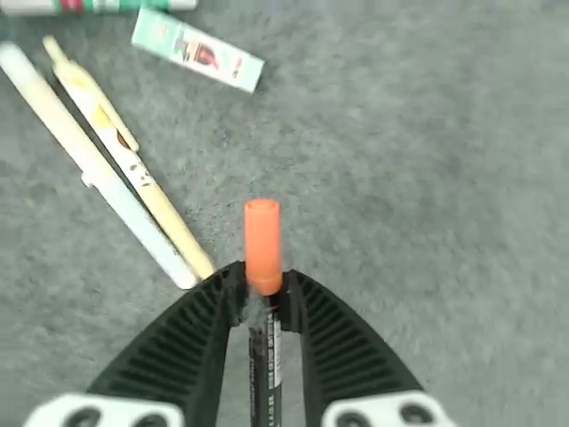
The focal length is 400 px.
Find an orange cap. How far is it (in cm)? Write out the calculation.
Location: (263, 271)
Endpoints: (261, 199), (264, 295)
Apparent size = √((264 - 261)² + (295 - 199)²) = 96 px
Real size ≈ 3.0 cm
Depth = focal length · real size / apparent size = 400 · 3.0 / 96 = 12.5 cm
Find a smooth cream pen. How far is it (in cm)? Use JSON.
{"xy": [32, 86], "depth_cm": 18.5}
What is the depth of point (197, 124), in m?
0.213
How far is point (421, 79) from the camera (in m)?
0.235
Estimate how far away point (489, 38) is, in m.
0.238
